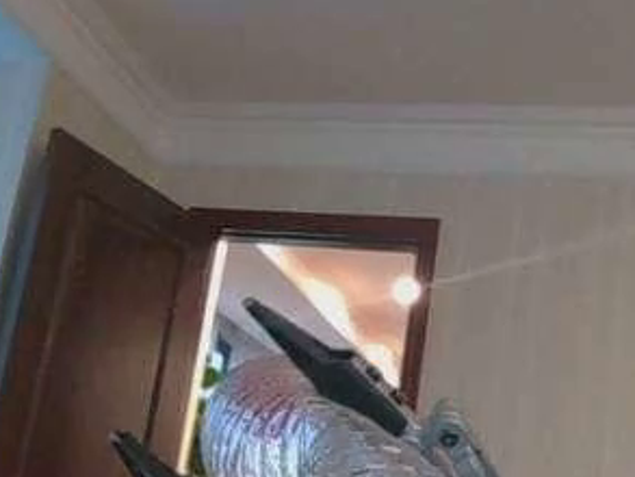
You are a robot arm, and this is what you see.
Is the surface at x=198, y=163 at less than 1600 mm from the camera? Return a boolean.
false
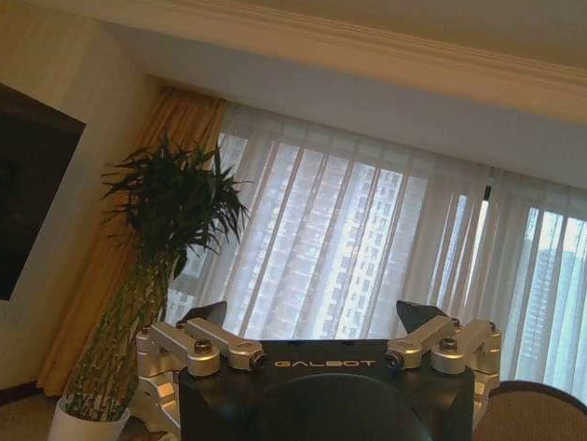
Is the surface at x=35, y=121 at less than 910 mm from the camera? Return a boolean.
false
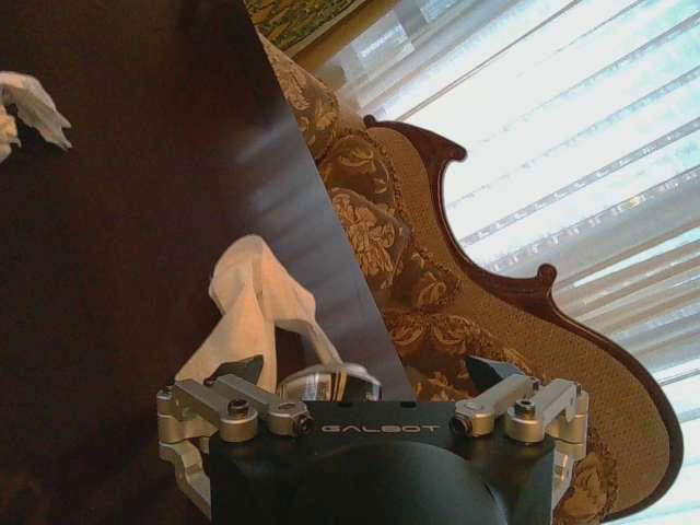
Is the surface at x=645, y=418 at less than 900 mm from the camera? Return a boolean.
false
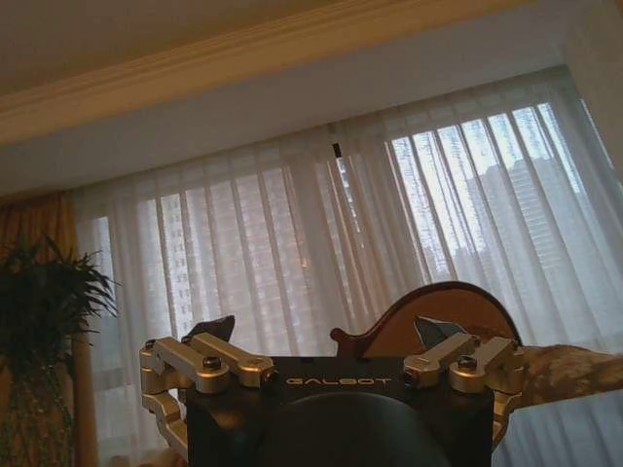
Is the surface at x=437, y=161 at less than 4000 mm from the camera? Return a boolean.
true
